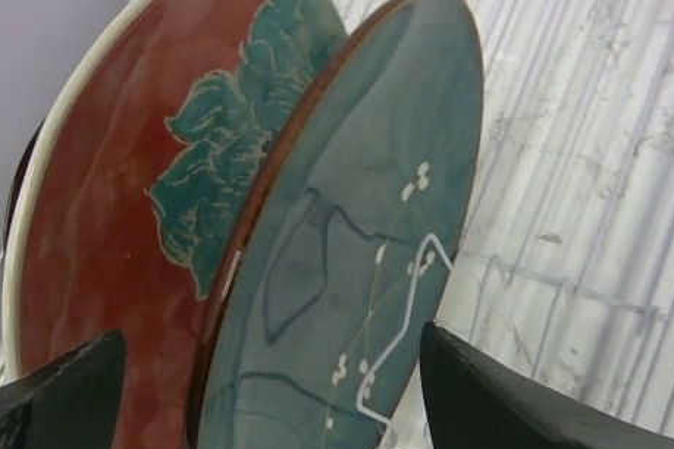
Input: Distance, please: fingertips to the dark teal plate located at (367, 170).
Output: 3 in
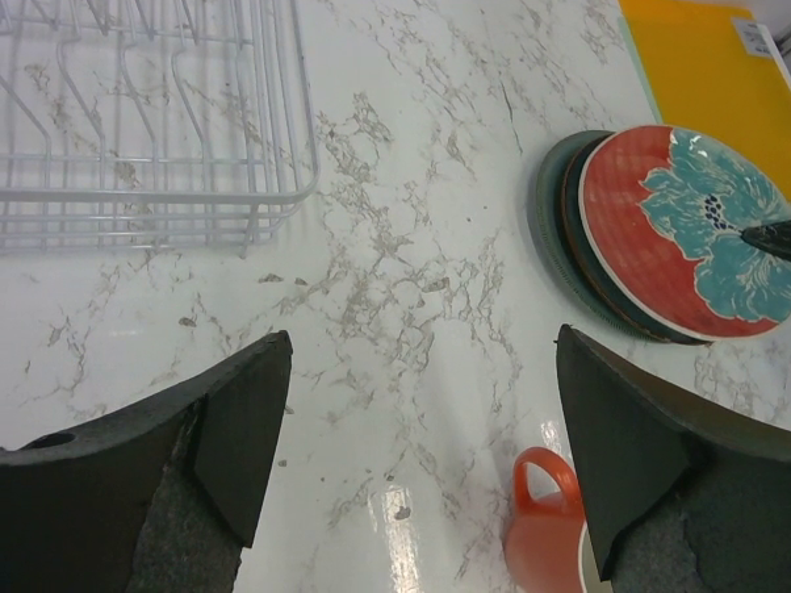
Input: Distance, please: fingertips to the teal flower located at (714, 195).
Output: 18 in
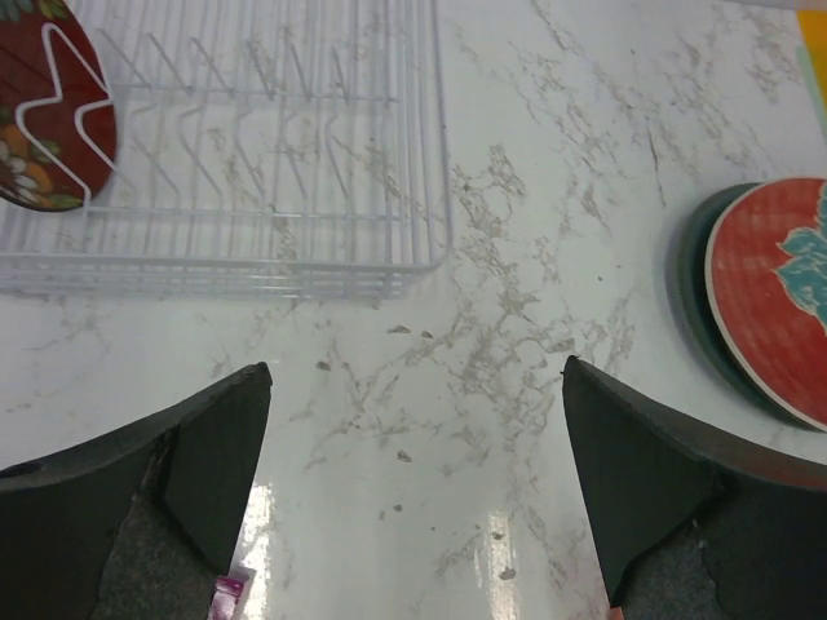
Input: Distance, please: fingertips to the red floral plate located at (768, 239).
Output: 16 in
